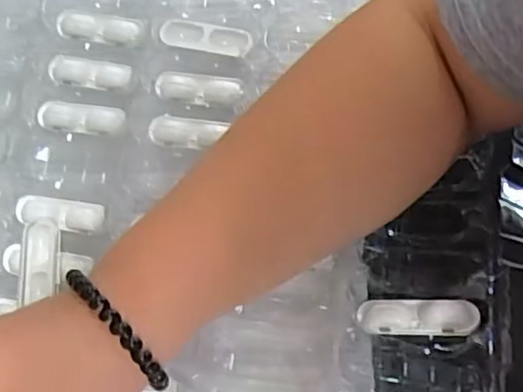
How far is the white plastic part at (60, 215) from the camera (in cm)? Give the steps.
Opposite edges: (15, 207), (104, 220)
Real size ≈ 5.9 cm
Apparent size = √((104 − 15)² + (220 − 207)²) = 90 px
Focal length ≈ 610 px
Distance from the camera = focal length × real size ÷ apparent size = 610 × 5.9 ÷ 90 = 40.0 cm
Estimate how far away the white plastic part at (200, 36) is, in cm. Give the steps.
Opposite edges: (159, 29), (253, 45)
Real size ≈ 6.4 cm
Apparent size = √((253 − 159)² + (45 − 29)²) = 95 px
Distance from the camera = focal length × real size ÷ apparent size = 610 × 6.4 ÷ 95 = 41.1 cm
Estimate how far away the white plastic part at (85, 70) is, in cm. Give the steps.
Opposite edges: (48, 67), (131, 80)
Real size ≈ 5.8 cm
Apparent size = √((131 − 48)² + (80 − 67)²) = 84 px
Distance from the camera = focal length × real size ÷ apparent size = 610 × 5.8 ÷ 84 = 42.1 cm
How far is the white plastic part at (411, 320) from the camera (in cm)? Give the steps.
Opposite edges: (356, 317), (480, 317)
Real size ≈ 6.8 cm
Apparent size = 480 − 356 = 124 px
Distance from the camera = focal length × real size ÷ apparent size = 610 × 6.8 ÷ 124 = 33.5 cm
